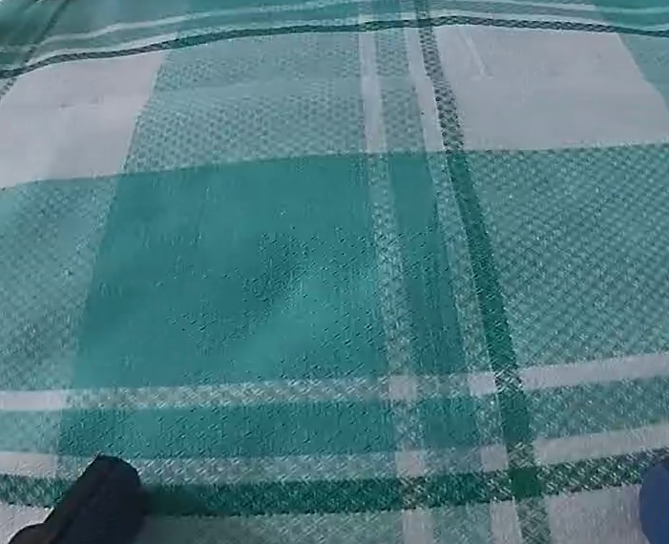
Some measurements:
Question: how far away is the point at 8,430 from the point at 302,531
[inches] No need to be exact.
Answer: The distance is about 3 inches.

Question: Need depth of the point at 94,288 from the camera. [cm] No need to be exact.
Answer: About 14 centimeters.

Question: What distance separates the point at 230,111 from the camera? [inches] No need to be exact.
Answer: 7 inches or so.

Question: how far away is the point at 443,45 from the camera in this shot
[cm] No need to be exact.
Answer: Depth: 20 centimeters.

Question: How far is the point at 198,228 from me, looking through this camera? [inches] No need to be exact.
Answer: Maybe 6 inches.

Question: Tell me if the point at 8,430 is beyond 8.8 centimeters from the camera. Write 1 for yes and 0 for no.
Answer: 1

